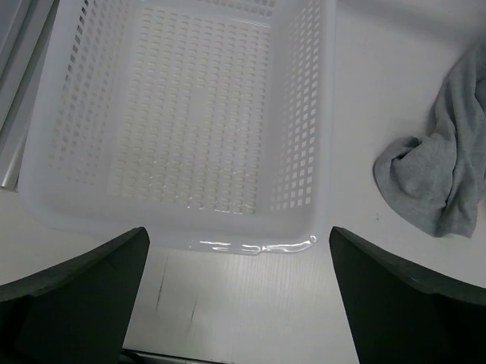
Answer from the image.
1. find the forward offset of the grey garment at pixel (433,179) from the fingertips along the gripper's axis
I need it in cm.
19.1 cm.
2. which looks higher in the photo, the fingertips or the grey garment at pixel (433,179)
The grey garment at pixel (433,179).
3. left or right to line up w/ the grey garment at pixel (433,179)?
Right.
